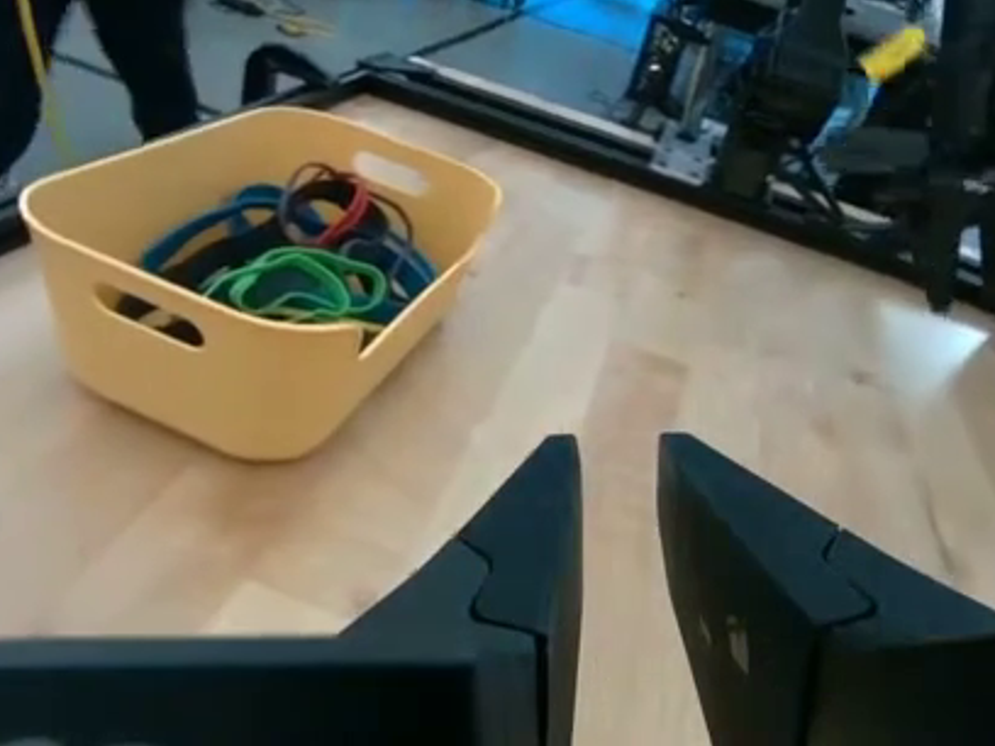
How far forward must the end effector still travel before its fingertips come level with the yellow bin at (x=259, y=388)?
161 mm
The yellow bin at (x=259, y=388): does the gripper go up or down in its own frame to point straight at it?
down
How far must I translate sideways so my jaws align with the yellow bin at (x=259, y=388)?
left 112 mm
